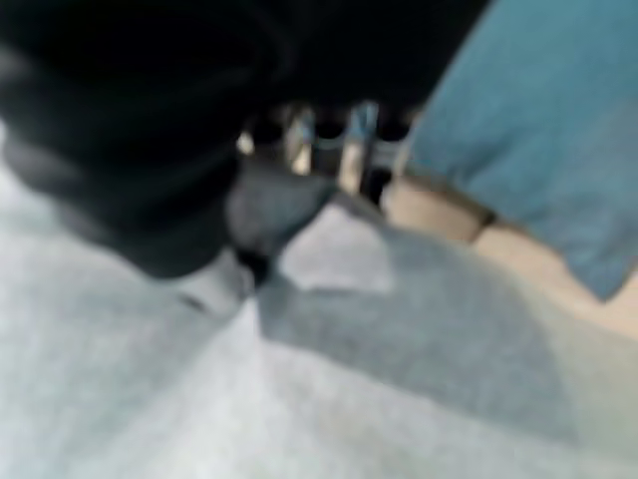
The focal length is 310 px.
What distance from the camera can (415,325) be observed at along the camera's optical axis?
11.4 cm

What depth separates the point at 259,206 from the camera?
115mm

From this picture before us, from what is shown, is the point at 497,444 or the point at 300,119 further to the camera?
the point at 300,119

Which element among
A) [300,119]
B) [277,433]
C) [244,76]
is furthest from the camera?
[300,119]

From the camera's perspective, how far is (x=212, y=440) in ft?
0.32

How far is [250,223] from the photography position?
11.5 centimetres

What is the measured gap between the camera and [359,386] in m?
0.10

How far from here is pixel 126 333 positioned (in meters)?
0.11

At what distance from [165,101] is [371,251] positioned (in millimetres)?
89

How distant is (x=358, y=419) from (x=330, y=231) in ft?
0.21

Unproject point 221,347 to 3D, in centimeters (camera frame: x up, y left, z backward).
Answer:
(-3.3, 2.9, -11.1)

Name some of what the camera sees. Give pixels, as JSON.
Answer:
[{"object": "beige upholstered sofa", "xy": [449, 215]}, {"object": "soft light grey fabric cushion", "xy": [329, 390]}]

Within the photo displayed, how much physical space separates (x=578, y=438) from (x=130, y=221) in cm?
14.1

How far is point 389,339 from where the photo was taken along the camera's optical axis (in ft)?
0.37

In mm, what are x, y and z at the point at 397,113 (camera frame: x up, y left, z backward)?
(63, -42, -141)

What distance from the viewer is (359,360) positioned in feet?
0.35

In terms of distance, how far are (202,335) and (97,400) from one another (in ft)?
0.12

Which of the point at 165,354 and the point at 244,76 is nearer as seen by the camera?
the point at 244,76
